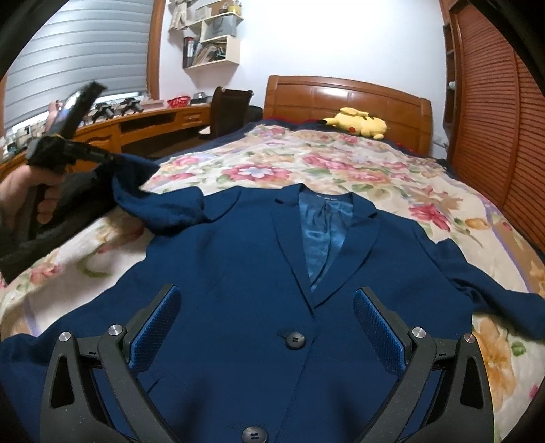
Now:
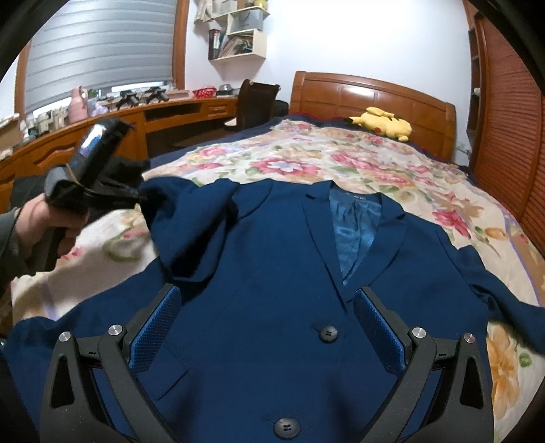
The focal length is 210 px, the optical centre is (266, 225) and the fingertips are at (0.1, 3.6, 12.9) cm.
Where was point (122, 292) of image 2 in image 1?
[97, 307]
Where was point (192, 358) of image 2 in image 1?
[162, 368]
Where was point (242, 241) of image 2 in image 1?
[207, 250]
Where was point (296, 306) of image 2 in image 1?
[261, 313]
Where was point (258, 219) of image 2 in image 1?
[224, 227]
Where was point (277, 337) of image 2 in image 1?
[242, 345]
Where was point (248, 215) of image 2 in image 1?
[213, 223]
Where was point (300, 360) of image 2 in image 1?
[266, 367]
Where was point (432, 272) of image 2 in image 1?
[408, 269]
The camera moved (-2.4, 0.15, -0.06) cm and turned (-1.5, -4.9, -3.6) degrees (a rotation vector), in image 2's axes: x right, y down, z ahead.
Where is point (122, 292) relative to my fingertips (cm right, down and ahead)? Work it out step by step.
Match in image 1: (97, 307)
Lens distortion: too large to triangulate
Depth ≈ 19.1 cm
Right of the camera ≈ -16.6 cm
Down from the camera ≈ 7.7 cm
Offset = (right, down, depth) − fingertips = (-16.6, 7.7, 19.1) − (0.1, 3.6, 12.9) = (-16.7, 4.1, 6.2) cm
Would closing now pinch that exact spot? no
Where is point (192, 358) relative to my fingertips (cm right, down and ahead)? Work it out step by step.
Match in image 1: (162, 368)
Lens distortion: too large to triangulate
Depth ≈ 14.6 cm
Right of the camera ≈ -6.4 cm
Down from the camera ≈ 11.4 cm
Offset = (right, down, depth) − fingertips = (-6.4, 11.4, 14.6) − (0.1, 3.6, 12.9) = (-6.5, 7.8, 1.7) cm
Would closing now pinch that exact spot? no
